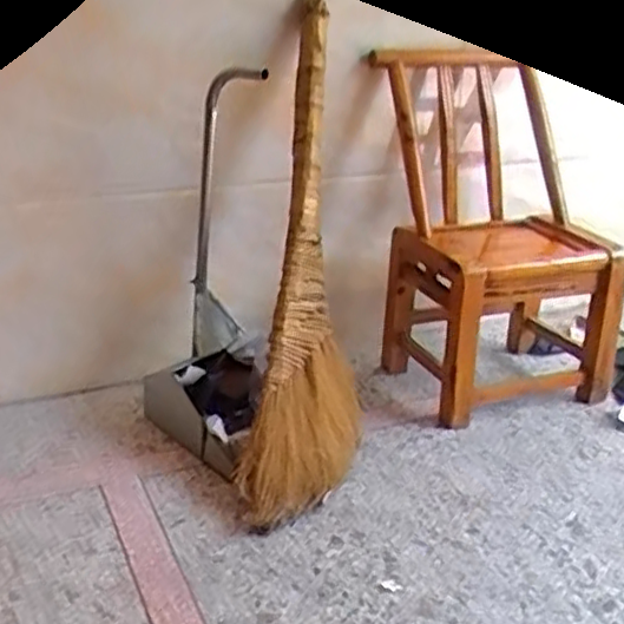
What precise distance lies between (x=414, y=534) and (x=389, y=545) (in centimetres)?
4.5

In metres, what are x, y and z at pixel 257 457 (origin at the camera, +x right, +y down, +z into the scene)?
(-0.085, 0.226, 1.237)

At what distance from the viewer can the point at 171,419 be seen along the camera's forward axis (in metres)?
1.429

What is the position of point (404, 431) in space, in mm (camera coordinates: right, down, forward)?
(169, 219, 1466)

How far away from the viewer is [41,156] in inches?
56.22

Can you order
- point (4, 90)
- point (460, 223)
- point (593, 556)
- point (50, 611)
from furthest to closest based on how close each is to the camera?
1. point (460, 223)
2. point (4, 90)
3. point (593, 556)
4. point (50, 611)

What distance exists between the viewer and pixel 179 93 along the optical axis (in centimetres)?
134.9

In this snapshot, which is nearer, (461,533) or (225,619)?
(225,619)

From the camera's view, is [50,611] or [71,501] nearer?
[50,611]

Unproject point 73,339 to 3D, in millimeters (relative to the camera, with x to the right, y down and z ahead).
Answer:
(-451, 51, 1498)

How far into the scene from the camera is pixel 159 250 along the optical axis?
144.7 cm

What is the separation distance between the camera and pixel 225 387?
1.399 m

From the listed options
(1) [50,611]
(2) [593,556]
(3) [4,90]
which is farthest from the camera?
(3) [4,90]

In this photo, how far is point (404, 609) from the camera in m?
1.068

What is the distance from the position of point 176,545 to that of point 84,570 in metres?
0.138

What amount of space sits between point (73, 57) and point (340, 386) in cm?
73.1

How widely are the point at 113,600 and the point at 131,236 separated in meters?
0.658

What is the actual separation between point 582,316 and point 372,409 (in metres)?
0.525

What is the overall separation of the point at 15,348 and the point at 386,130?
32.54 inches

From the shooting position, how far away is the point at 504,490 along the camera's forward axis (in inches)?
51.86

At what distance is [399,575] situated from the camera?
3.691ft

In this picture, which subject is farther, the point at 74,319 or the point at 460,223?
the point at 460,223

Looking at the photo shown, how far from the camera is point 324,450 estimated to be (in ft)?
4.259
